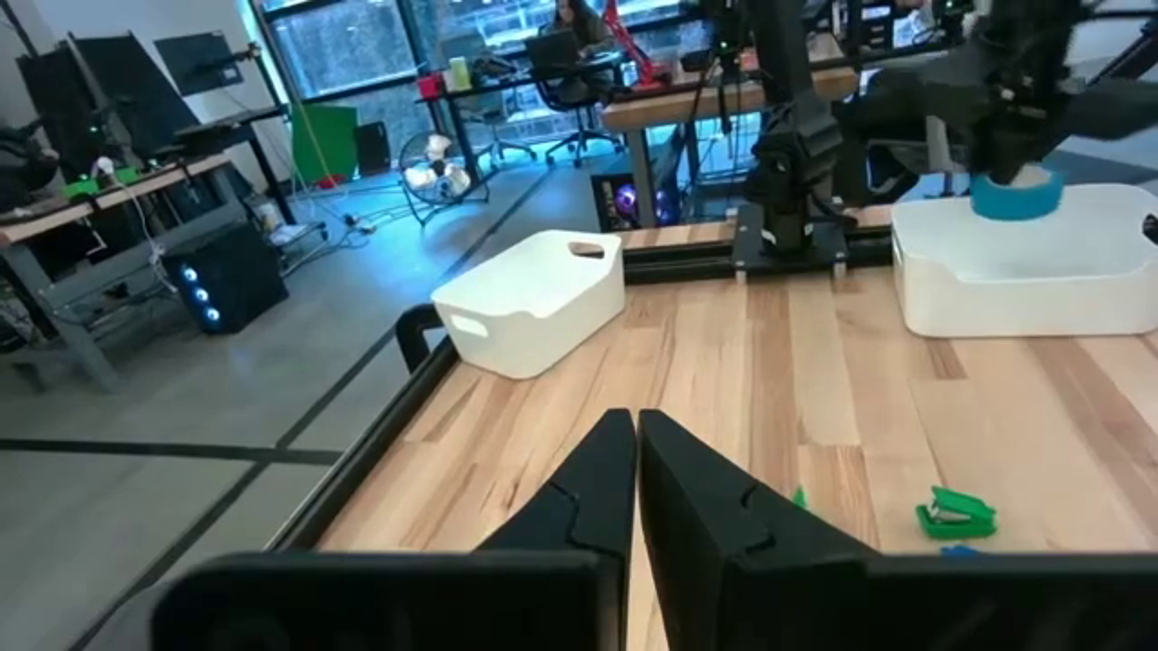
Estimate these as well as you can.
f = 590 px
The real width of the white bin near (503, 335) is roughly 20.6 centimeters.
